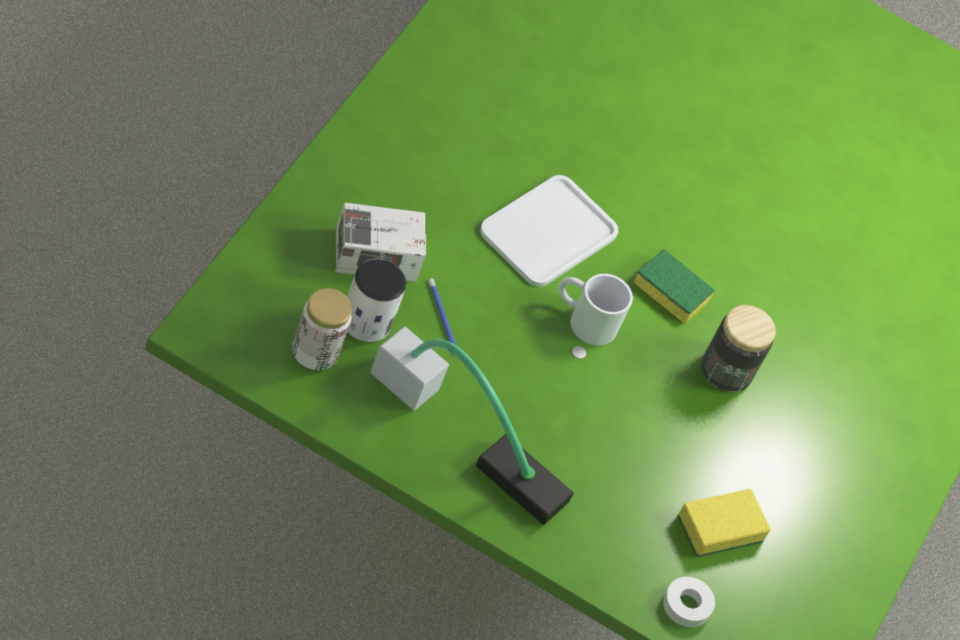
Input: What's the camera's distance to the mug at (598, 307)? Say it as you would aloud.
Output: Three hundred eighty-nine centimetres.
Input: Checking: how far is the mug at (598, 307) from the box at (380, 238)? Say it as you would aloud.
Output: Thirty-five centimetres.
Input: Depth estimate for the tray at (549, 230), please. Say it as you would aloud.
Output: Three hundred ninety-six centimetres.
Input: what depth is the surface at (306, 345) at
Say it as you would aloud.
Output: Three hundred sixty-seven centimetres.
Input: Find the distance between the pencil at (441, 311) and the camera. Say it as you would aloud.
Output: Three hundred eighty-one centimetres.
